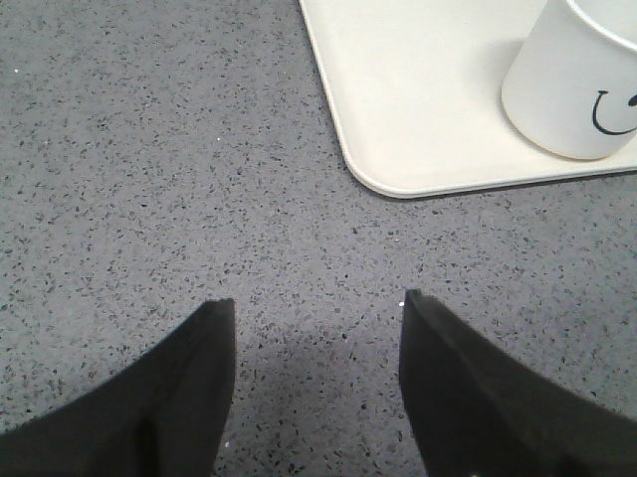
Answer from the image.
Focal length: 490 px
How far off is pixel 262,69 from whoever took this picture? 32.6 cm
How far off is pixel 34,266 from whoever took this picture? 24.0 cm
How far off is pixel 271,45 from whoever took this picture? 33.9 cm
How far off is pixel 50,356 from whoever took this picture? 22.0 cm
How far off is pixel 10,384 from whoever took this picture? 21.3 cm
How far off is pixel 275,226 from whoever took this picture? 26.6 cm
